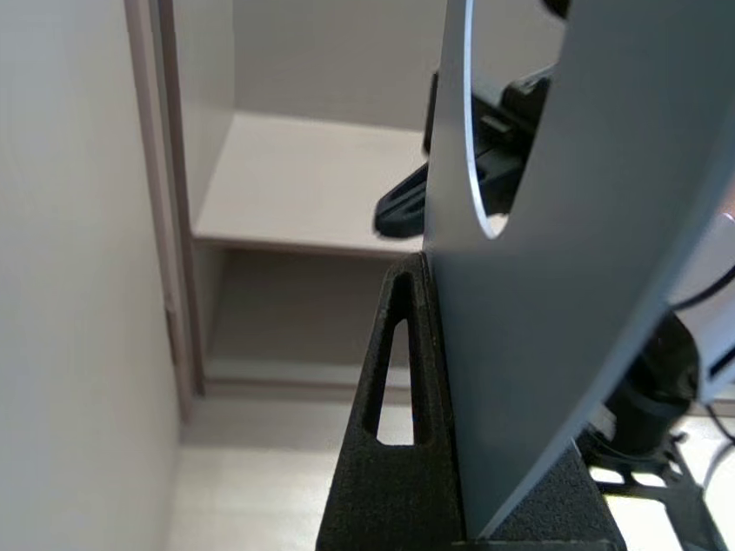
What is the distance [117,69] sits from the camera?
61.4 cm

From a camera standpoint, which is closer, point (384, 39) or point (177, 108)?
point (177, 108)

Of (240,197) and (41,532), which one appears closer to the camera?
(41,532)

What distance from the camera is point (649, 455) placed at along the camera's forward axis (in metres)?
0.51

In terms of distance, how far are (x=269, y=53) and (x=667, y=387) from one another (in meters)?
1.04

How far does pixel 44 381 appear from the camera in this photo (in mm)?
425

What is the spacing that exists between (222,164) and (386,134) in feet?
1.27

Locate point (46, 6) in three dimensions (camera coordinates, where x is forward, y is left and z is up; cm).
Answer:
(43.5, 24.2, 20.3)

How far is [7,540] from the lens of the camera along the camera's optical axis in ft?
1.19

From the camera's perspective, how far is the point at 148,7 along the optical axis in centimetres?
66.0

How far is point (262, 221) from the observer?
0.97 m

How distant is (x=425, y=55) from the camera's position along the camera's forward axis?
119.3cm

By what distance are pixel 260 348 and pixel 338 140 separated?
1.572ft

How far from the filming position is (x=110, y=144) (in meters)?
0.59

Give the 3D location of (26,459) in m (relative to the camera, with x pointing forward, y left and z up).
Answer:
(0.390, 0.238, -0.129)

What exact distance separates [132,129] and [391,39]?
0.67 m

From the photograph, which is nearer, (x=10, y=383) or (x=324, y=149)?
(x=10, y=383)

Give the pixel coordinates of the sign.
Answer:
(562, 263)
